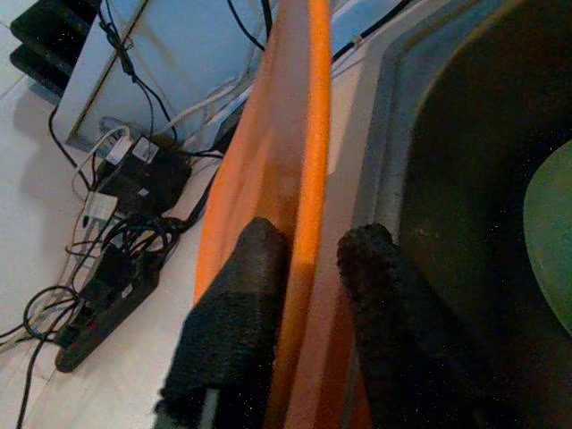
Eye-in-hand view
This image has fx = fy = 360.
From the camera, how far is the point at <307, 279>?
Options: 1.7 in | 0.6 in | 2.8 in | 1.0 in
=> 2.8 in
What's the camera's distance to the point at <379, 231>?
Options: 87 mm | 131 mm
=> 87 mm
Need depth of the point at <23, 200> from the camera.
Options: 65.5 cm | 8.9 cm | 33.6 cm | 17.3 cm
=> 65.5 cm
